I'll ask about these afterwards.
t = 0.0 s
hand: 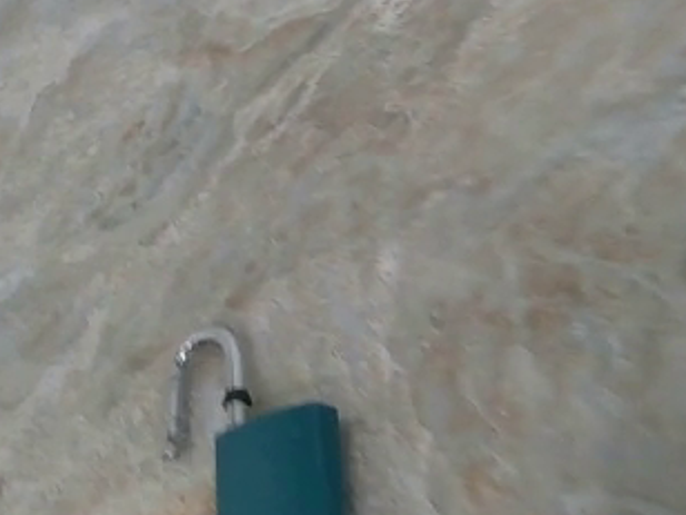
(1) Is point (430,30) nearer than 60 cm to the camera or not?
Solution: Yes
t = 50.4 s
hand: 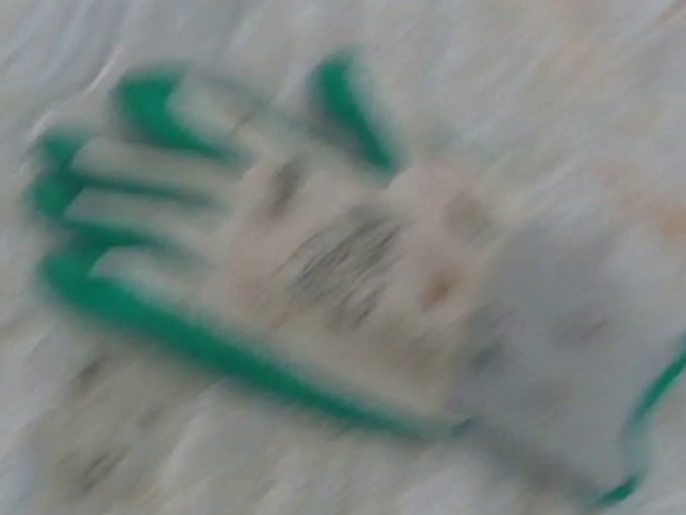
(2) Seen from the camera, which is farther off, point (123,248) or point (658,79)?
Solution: Point (658,79)
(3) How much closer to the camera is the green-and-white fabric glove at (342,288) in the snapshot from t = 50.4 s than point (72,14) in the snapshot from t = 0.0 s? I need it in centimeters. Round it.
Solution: 12 cm
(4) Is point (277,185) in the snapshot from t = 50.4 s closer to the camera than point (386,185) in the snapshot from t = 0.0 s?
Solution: No
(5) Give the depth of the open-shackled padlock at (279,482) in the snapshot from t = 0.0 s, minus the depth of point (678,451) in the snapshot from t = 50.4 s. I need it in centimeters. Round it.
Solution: -6 cm
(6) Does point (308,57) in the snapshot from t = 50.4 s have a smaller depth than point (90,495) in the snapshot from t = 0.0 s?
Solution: No
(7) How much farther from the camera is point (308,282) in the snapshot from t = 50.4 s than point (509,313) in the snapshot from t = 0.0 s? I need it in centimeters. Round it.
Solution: 7 cm
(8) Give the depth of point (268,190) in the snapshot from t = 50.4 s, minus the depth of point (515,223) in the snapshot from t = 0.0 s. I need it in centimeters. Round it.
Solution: 7 cm
